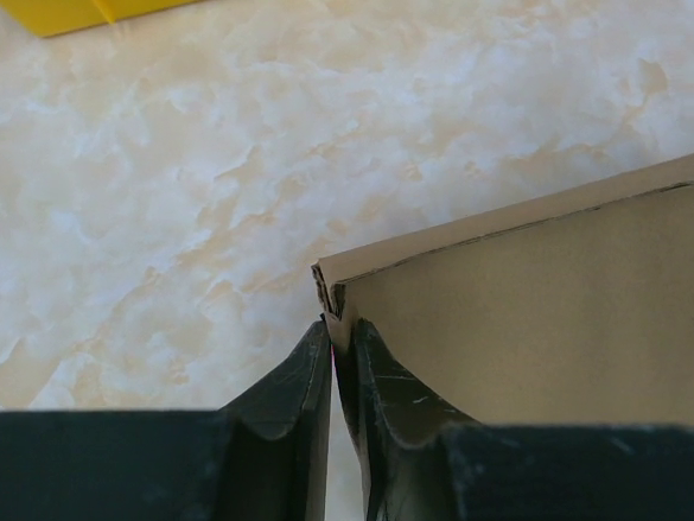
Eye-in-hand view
Moving the box near (560, 307) over to the yellow tray near (48, 11) requires a horizontal shift in the frame to the left.
the on-screen vertical direction for getting the box near (560, 307) to the yellow tray near (48, 11) is up
